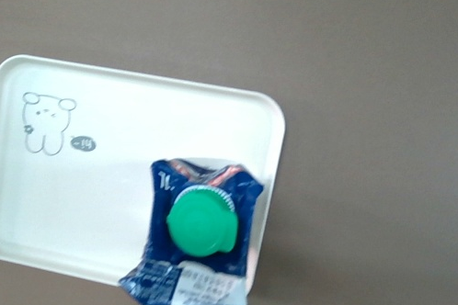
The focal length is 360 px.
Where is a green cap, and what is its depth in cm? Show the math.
Location: (202, 224)
Endpoints: (166, 221), (237, 221)
Span in the image = 237 - 166 = 71 px
Real span ≈ 3.3 cm
Depth = focal length × real span / span in the image = 360 × 3.3 / 71 = 16.7 cm
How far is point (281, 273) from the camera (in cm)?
36.9
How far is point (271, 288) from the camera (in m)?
0.371
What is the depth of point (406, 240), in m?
0.353
